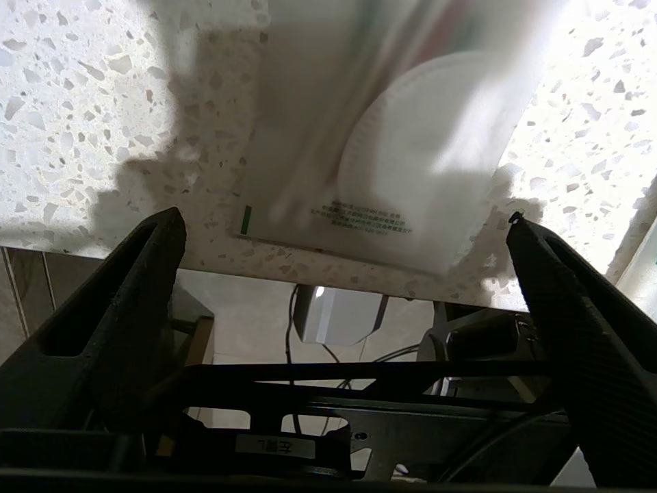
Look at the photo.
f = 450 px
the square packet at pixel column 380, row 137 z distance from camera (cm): 12.1
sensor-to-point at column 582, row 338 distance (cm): 9.1
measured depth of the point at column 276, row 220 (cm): 13.2
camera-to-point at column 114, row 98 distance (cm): 11.5
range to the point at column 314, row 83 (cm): 11.4
